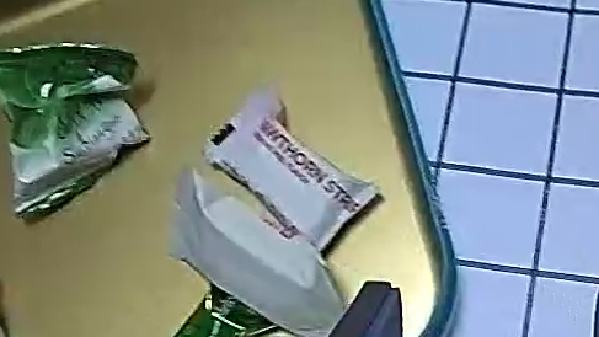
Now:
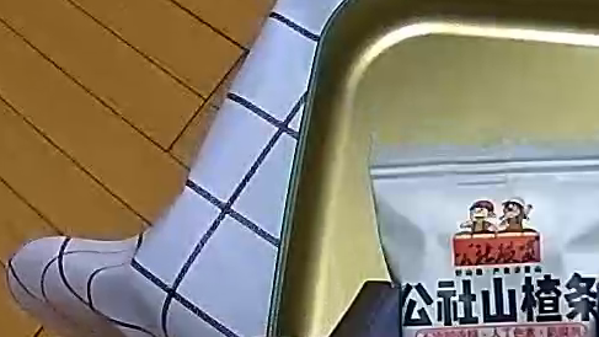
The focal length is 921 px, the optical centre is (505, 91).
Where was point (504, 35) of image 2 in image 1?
out of view
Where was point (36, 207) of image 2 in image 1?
out of view
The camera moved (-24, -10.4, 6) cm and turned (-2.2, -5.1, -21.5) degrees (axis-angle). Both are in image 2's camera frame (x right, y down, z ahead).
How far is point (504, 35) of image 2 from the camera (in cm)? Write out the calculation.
Same point in image 1: out of view, so can't triangulate
Estimated depth ≈ 33.1 cm
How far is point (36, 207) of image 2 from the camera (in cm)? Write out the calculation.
Same point in image 1: out of view, so can't triangulate
Estimated depth ≈ 61.0 cm
